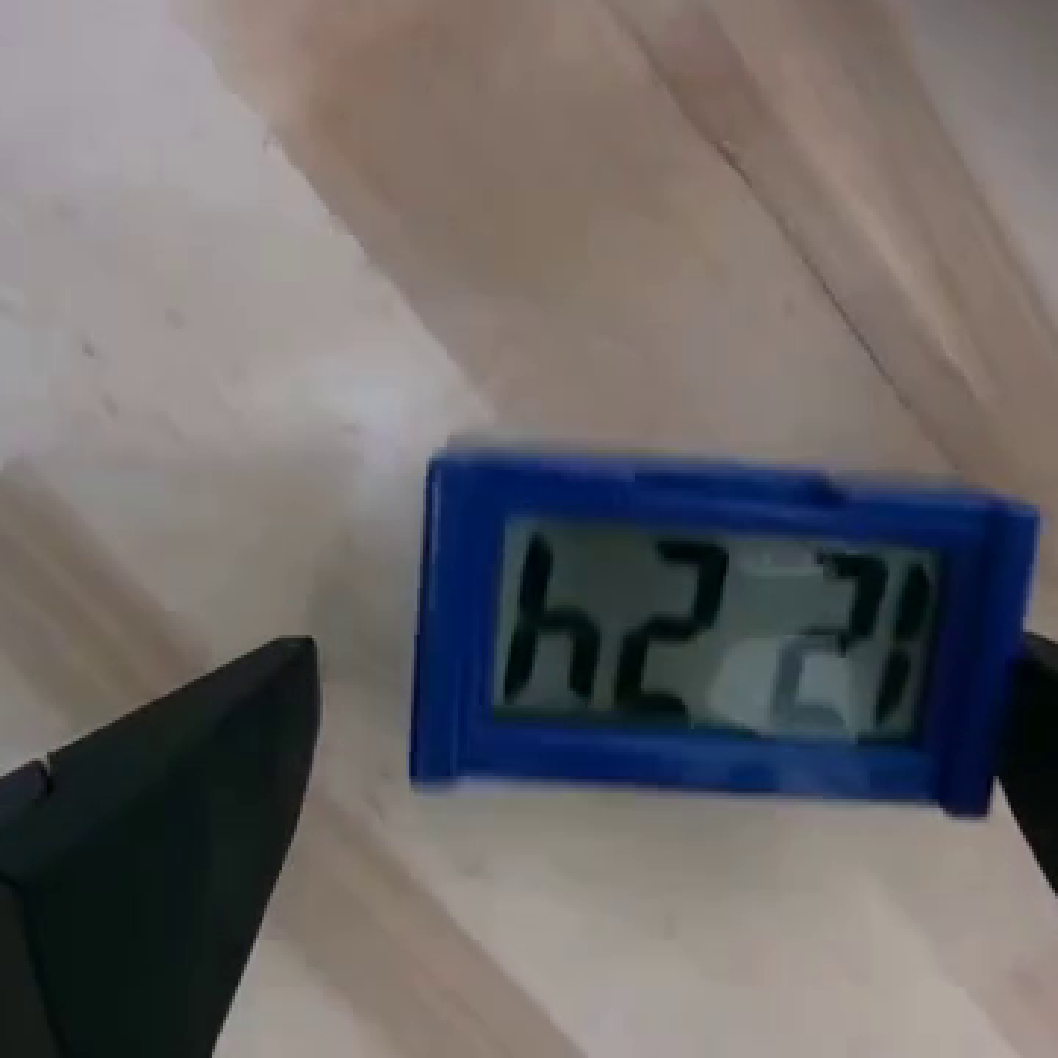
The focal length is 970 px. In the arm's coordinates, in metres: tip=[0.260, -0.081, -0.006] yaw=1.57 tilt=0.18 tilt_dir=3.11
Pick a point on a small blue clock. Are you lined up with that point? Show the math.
Small blue clock: pixel (712, 624)
Where the gripper would land: (675, 686)
Offset right in the picture ≈ 0.003 m
Offset up in the picture ≈ 0.011 m
Picture right, in the arm's axes = (cos(yaw), sin(yaw)) = (cos(1.57), sin(1.57)) = (0.001, 1.000)
Picture up, in the arm's axes = (-sin(yaw), cos(yaw)) = (-1.000, 0.001)
Move = offset right · picture right + offset up · picture up = 0.003 · (0.001, 1.000) + 0.011 · (-1.000, 0.001) = (-0.011, 0.003) m
Target = tip + move = (0.260, -0.081) + (-0.011, 0.003) = (0.249, -0.078) m
Distance to move = √((-0.011)² + 0.003²) = 0.011 m
Lined up (within 0.02 m)? 0.011 < 0.02, so yes
